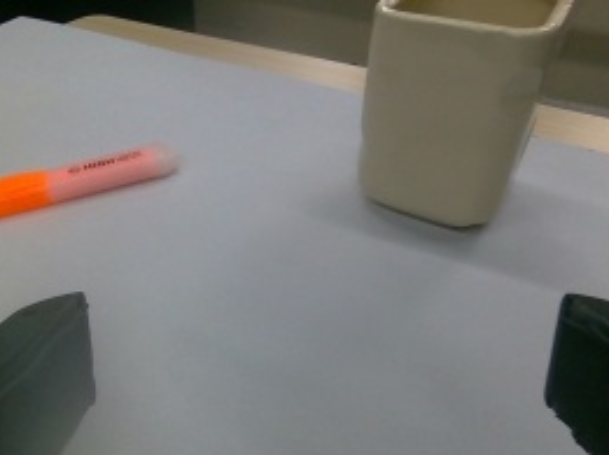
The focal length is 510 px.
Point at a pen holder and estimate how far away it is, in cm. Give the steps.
Location: (463, 52)
Opposite edges: (364, 94), (533, 116)
Size in pixels = √((533 − 364)² + (116 − 94)²) = 170 px
Actual size ≈ 8.0 cm
Distance = focal length × actual size ÷ size in pixels = 510 × 8.0 ÷ 170 = 24.0 cm
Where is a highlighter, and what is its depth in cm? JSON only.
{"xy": [17, 192], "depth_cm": 29.8}
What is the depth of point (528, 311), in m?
0.238
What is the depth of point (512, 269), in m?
0.259
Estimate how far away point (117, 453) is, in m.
0.191
